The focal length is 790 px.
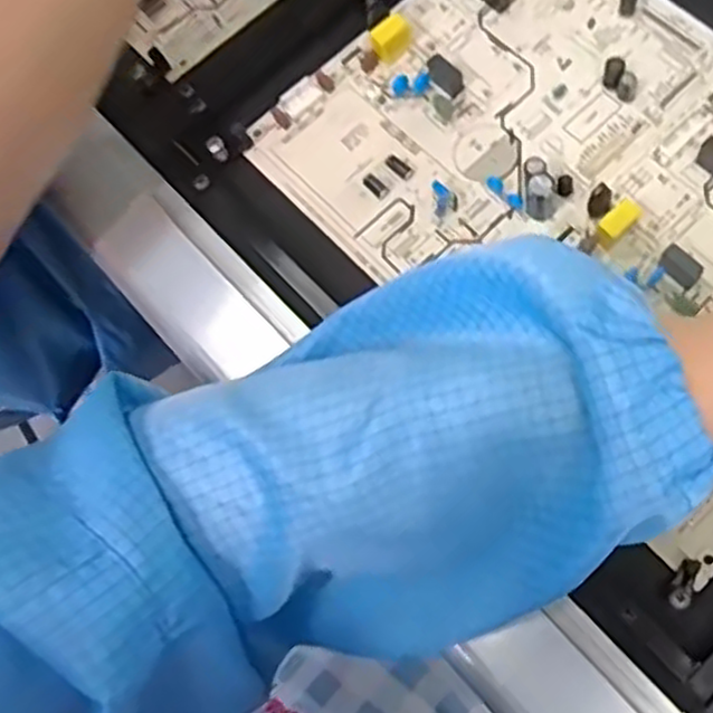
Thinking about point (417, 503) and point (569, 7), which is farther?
point (569, 7)

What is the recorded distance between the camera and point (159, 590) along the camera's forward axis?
0.258 m

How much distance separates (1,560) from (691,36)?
35.3 cm

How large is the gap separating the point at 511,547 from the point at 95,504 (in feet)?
0.438

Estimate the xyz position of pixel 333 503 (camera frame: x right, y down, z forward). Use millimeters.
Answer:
(-6, 46, 254)

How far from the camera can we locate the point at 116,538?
258 mm

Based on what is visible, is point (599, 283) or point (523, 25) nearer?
point (599, 283)

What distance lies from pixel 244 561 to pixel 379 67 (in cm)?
24.1

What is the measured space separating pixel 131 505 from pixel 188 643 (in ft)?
0.164

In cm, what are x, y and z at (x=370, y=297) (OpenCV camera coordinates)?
(0.7, -2.2, 30.3)

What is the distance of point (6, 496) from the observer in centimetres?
27.5

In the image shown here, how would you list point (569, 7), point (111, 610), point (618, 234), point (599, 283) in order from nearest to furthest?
point (599, 283), point (111, 610), point (618, 234), point (569, 7)

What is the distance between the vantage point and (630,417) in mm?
203

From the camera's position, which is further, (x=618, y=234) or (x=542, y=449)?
(x=618, y=234)

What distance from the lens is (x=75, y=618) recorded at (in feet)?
0.806

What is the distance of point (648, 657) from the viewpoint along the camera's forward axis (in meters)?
0.278

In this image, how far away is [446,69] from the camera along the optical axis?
14.71 inches

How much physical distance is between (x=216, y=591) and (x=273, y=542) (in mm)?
27

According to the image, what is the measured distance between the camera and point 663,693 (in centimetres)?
27.9

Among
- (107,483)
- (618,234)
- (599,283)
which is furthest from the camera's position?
(618,234)

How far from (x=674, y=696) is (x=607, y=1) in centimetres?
31.3

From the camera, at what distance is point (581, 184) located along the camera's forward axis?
34.8 centimetres

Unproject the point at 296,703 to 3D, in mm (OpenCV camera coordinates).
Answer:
(-33, 209, 494)
